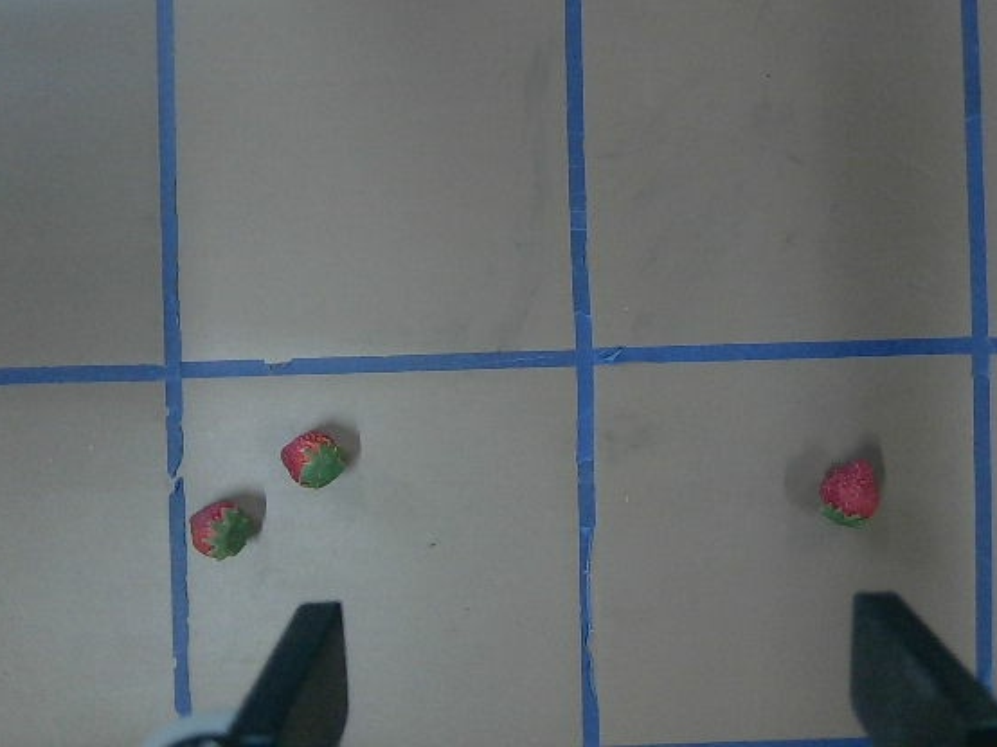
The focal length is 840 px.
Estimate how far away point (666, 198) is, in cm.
49.6
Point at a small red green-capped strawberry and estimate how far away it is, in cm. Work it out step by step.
Position in the image: (314, 458)
Edges: (297, 437), (330, 481)
Apparent size = √((330 - 297)² + (481 - 437)²) = 55 px
Physical size ≈ 3.2 cm
Distance from the camera = focal length · physical size / apparent size = 840 · 3.2 / 55 = 48.9 cm
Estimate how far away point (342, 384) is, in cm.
49.7
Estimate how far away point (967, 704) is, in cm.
11.0
